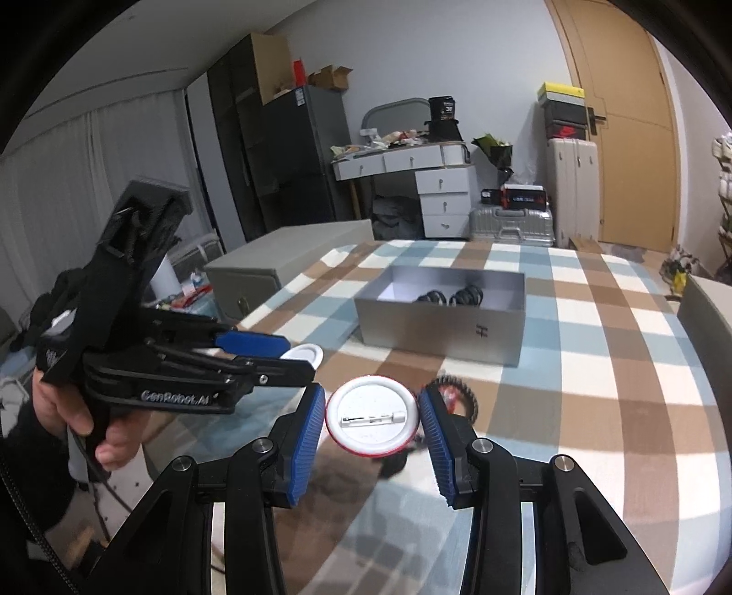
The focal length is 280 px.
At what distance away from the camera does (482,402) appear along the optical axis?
0.230m

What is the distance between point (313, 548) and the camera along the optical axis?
141 millimetres

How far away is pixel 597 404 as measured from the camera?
18.7cm

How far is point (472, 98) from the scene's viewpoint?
1472mm

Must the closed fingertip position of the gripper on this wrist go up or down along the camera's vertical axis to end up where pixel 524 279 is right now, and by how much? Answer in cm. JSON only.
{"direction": "up", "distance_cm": 7.9}

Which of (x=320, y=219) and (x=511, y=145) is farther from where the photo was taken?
(x=320, y=219)

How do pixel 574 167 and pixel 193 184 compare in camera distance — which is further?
pixel 193 184

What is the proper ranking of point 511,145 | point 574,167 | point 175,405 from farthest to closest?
1. point 511,145
2. point 574,167
3. point 175,405

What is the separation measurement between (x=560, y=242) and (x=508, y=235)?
375 mm

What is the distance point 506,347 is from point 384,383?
17.2cm

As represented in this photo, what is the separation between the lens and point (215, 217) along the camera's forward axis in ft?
9.013

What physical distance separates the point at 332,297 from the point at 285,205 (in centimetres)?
209.0

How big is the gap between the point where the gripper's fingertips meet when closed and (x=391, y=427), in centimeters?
1.9

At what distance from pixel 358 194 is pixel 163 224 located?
7.137 feet

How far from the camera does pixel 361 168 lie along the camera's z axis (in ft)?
5.724

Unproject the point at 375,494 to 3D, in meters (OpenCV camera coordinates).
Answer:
(0.001, 0.127, 0.175)

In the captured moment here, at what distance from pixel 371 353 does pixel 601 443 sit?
0.846 ft

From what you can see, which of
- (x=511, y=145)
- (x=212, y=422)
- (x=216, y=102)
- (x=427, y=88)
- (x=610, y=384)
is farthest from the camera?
(x=216, y=102)

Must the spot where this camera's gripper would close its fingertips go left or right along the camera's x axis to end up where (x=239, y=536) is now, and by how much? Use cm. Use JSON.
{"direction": "left", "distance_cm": 3.1}

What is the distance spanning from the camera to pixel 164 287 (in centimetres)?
100.2

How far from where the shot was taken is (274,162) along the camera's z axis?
2.006m

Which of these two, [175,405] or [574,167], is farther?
[574,167]

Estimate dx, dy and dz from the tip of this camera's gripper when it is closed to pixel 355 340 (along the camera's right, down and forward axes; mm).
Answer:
(-25, -9, 222)

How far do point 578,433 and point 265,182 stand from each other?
2.705 m

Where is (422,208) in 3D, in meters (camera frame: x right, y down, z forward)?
(0.319, -0.717, 1.731)

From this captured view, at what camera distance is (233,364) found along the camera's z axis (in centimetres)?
13.3

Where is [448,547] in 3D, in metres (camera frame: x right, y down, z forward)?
(0.047, 0.144, 0.129)
